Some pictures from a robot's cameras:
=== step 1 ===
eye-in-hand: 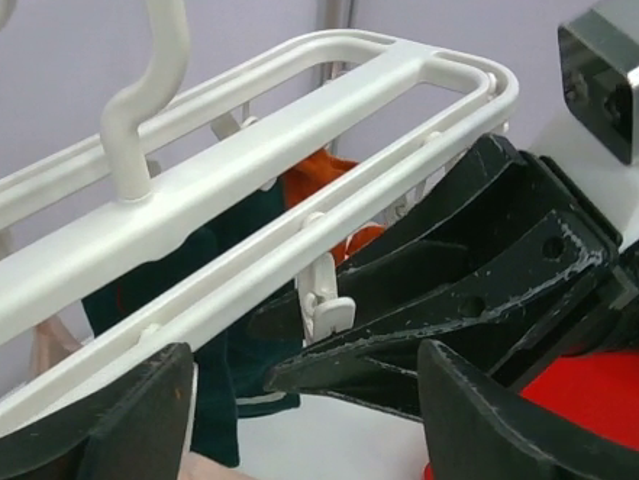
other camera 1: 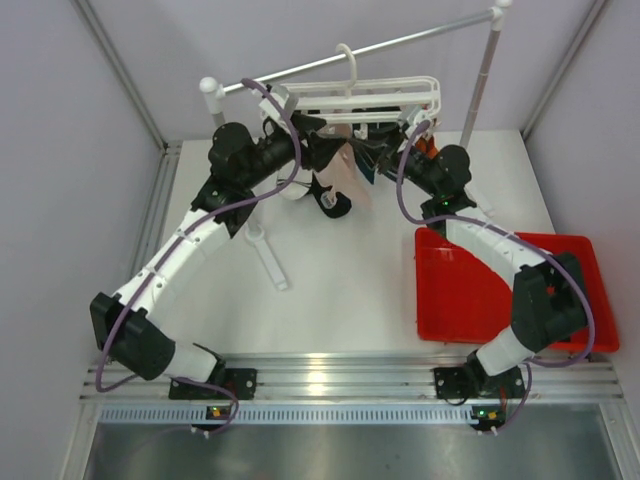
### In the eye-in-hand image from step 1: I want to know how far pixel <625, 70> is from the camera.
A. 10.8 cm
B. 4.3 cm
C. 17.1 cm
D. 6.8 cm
C

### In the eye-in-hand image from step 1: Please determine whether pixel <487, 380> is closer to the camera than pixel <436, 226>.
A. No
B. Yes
B

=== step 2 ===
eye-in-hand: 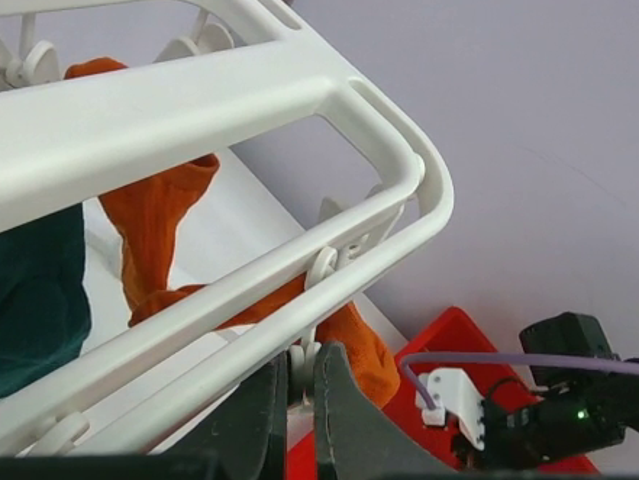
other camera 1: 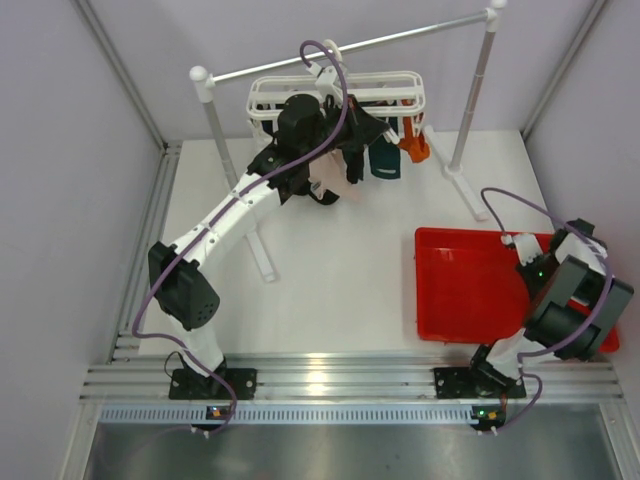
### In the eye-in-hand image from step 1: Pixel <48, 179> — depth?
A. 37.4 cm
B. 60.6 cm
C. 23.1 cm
C

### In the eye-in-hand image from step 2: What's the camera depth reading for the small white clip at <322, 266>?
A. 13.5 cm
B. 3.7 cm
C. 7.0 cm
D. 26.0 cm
A

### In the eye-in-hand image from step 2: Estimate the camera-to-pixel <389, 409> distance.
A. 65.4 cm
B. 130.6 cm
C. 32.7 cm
A

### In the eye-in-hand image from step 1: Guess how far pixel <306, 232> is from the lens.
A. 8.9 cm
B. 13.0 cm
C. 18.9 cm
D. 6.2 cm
C

